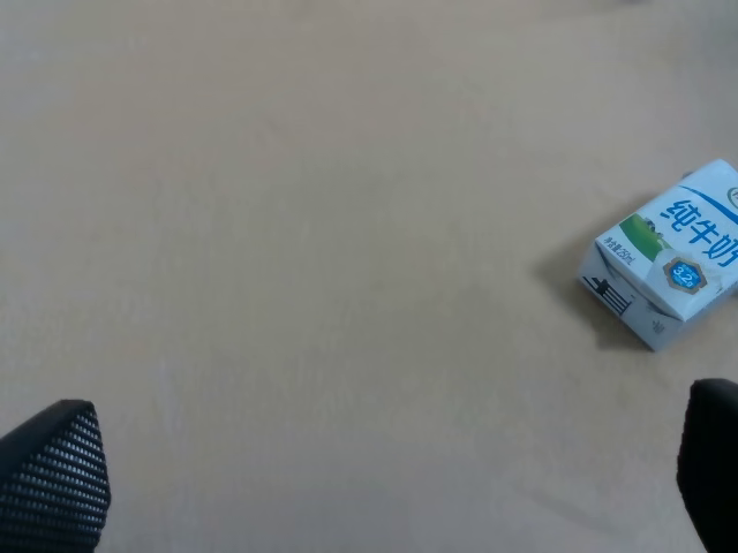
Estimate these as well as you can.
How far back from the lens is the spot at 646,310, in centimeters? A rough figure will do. ~38 cm
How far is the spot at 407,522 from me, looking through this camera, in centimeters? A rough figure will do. ~34 cm
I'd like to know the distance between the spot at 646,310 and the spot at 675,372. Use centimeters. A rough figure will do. ~4 cm
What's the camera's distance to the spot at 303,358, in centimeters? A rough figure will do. ~39 cm
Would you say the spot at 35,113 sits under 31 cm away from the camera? no
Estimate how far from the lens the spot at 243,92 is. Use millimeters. ~509 mm
